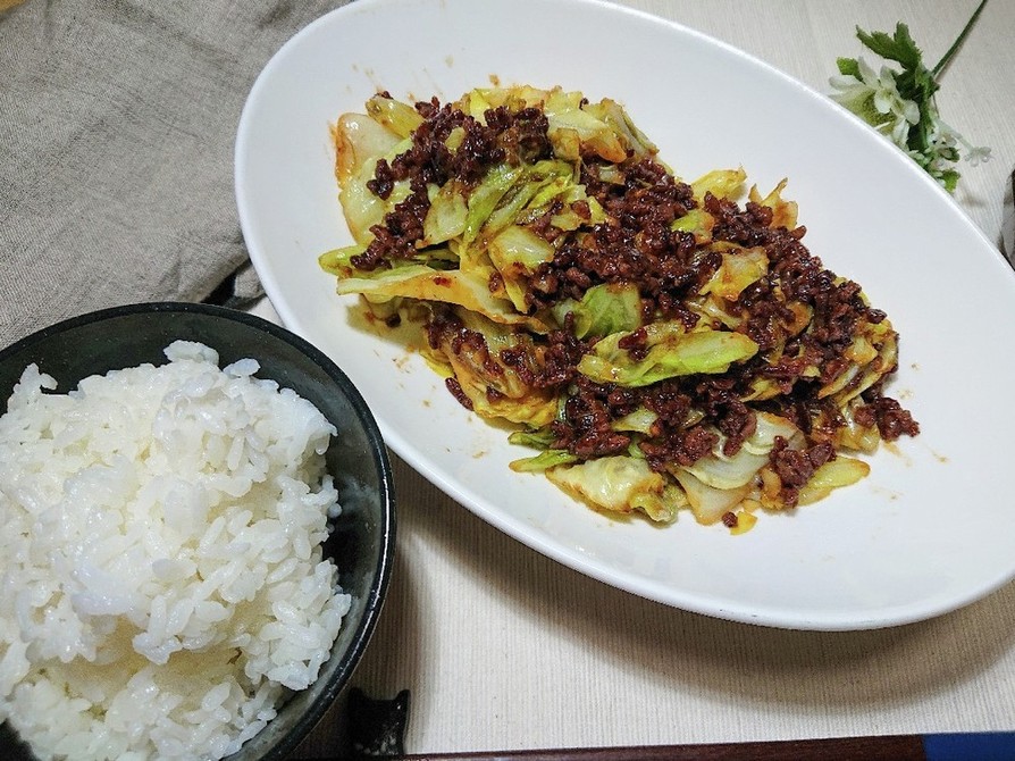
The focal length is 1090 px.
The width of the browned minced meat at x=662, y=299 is 9.0 cm.
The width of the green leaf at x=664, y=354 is 1.6 cm.
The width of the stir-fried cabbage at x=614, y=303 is 11.0 cm.
